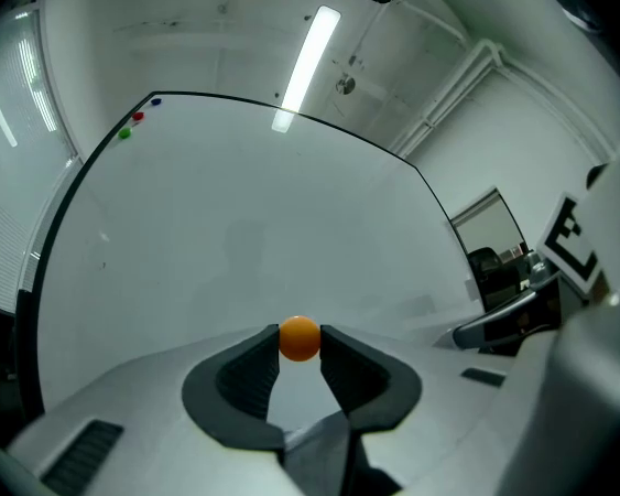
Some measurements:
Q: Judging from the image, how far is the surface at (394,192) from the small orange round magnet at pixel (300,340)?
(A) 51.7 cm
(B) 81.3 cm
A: A
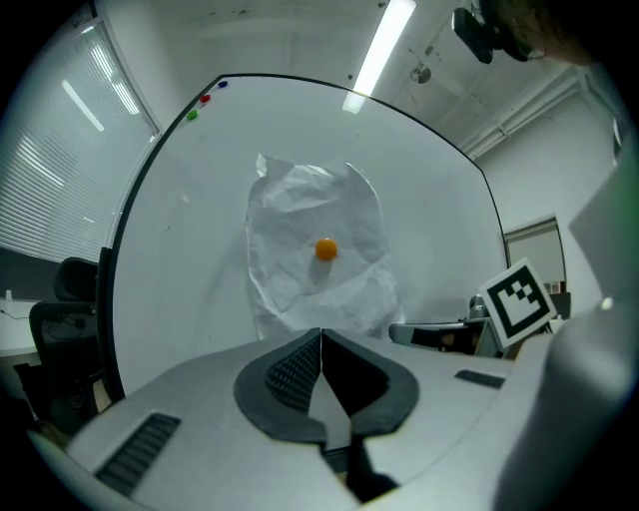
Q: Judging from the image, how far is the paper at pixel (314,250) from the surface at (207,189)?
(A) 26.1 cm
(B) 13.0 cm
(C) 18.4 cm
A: C
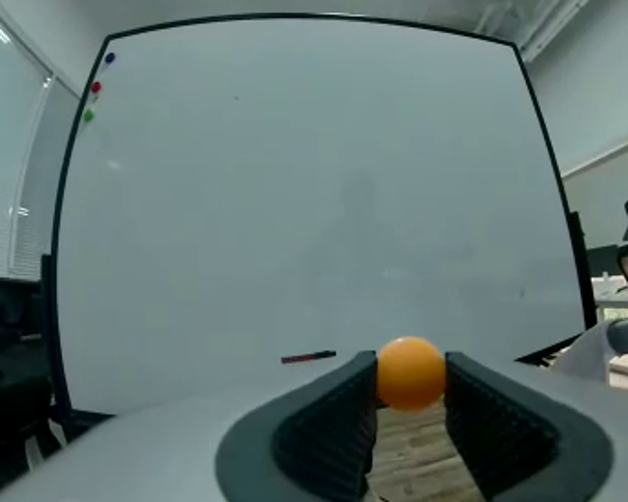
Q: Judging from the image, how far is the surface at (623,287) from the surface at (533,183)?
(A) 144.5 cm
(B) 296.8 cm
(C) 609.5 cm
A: A
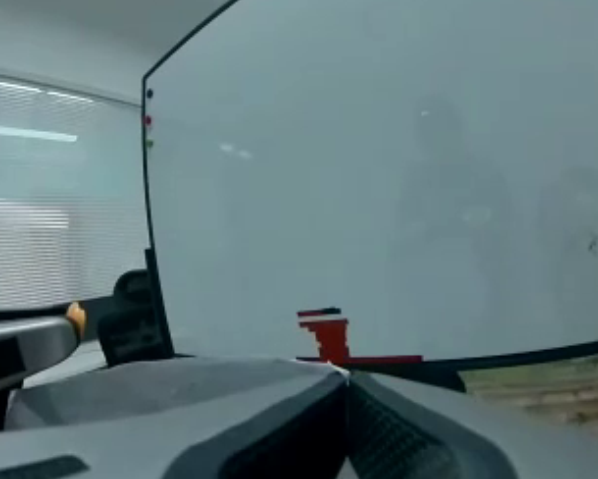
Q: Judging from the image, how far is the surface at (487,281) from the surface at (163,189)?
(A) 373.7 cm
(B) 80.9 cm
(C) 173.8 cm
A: B
